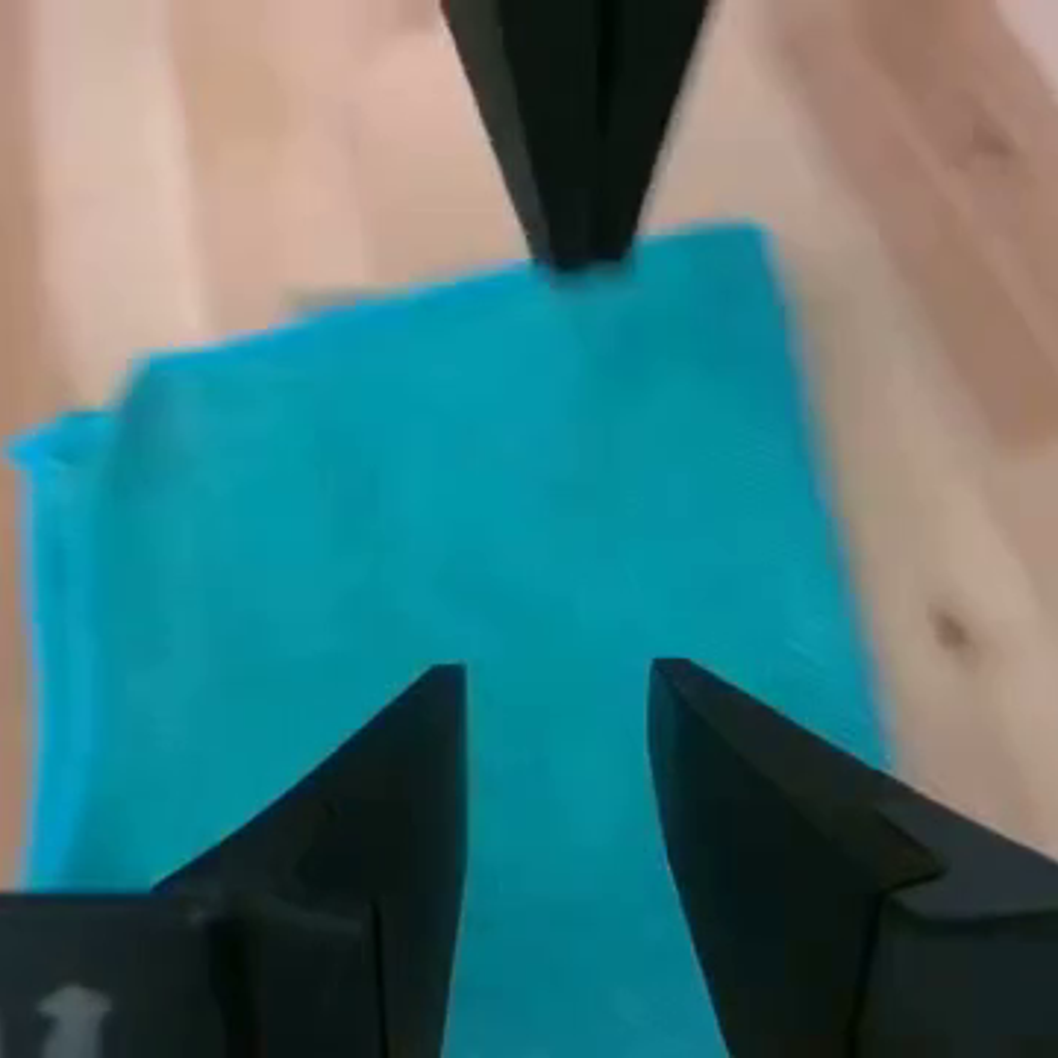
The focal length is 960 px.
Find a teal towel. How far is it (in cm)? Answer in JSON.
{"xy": [477, 471], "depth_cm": 18.5}
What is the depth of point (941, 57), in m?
0.184
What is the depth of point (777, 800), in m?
0.070
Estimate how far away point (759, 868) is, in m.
0.074
